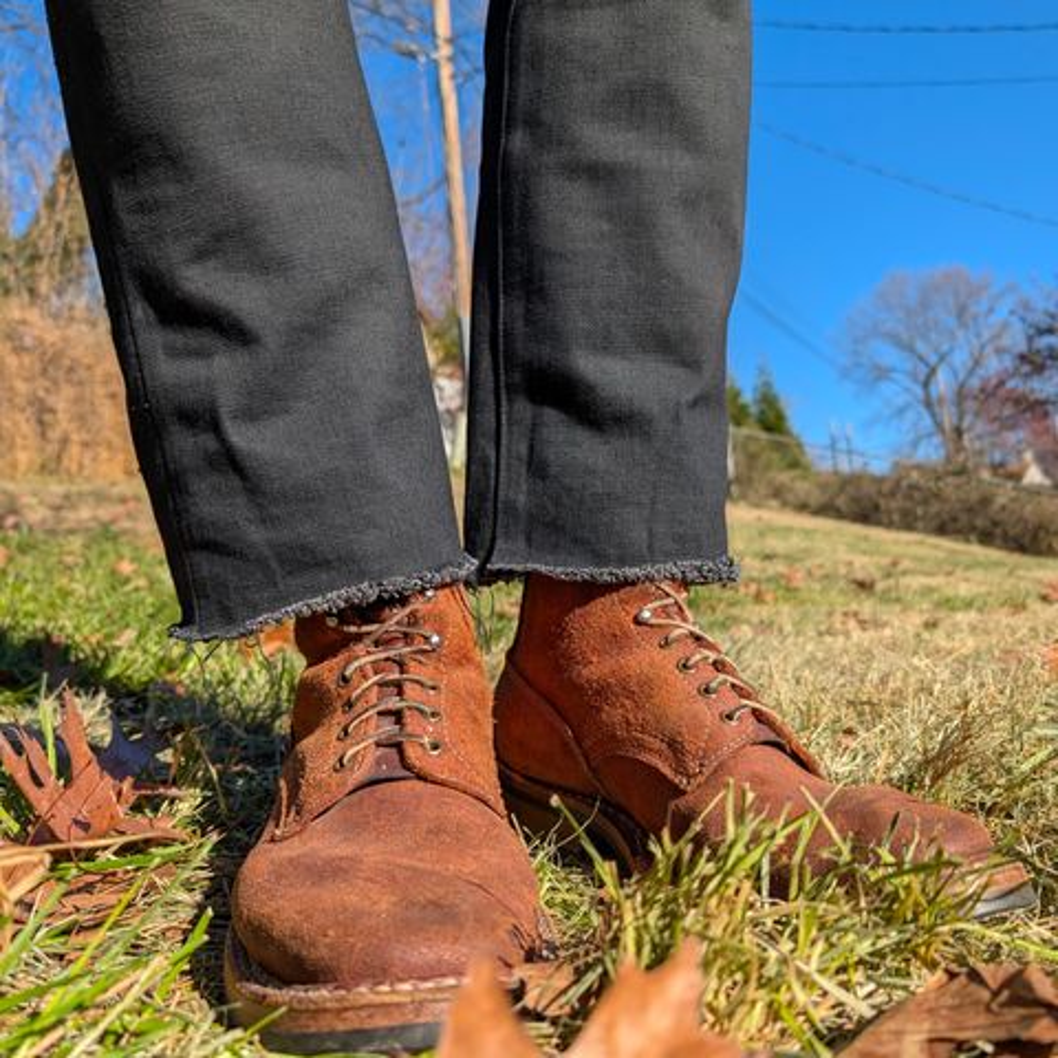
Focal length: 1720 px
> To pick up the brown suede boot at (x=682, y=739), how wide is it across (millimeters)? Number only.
116
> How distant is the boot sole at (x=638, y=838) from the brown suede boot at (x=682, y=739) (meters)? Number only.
0.057
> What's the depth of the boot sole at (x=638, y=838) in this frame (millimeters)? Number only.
840
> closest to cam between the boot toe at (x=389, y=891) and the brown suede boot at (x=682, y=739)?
boot toe
